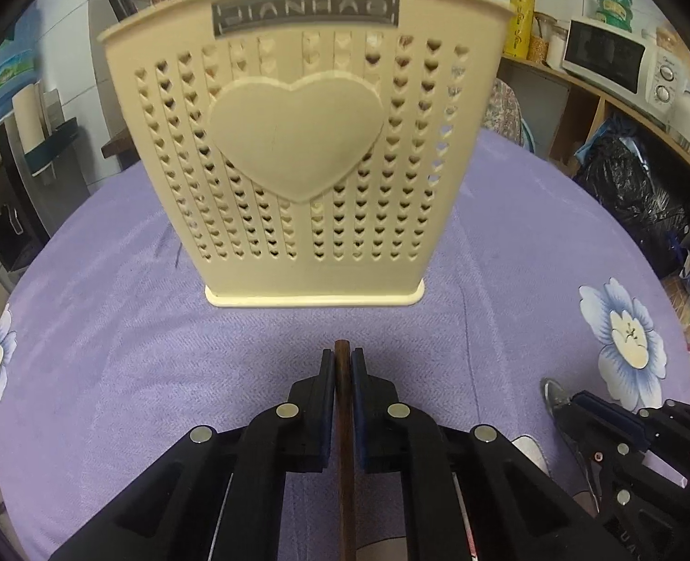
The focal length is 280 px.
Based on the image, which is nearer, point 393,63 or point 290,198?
point 393,63

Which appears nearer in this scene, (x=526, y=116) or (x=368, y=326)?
(x=368, y=326)

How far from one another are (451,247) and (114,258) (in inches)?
10.65

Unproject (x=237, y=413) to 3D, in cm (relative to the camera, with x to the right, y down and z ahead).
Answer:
(-5.1, 6.3, 11.4)

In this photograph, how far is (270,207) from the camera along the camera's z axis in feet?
0.348

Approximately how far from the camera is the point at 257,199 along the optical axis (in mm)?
102

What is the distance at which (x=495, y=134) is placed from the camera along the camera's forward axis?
371mm

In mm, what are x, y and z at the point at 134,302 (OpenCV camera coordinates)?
(-143, 14, 150)

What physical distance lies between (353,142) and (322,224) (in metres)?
0.039

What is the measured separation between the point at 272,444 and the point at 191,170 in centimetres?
9.7

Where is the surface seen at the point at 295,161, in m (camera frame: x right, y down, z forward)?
(-0.017, -0.041, 0.089)

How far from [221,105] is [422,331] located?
0.140 m

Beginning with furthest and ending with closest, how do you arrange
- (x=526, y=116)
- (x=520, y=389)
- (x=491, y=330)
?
(x=526, y=116), (x=491, y=330), (x=520, y=389)

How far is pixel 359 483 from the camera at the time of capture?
96mm

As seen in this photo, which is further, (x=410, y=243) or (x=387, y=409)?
(x=410, y=243)

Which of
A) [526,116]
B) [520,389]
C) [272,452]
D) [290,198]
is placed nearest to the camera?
[272,452]

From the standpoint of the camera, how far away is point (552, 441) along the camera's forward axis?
0.330ft

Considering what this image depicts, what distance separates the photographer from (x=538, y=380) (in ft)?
0.411

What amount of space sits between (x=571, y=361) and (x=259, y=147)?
205mm

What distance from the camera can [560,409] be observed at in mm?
109

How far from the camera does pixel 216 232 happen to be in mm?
118

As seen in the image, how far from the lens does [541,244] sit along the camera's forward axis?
0.202m
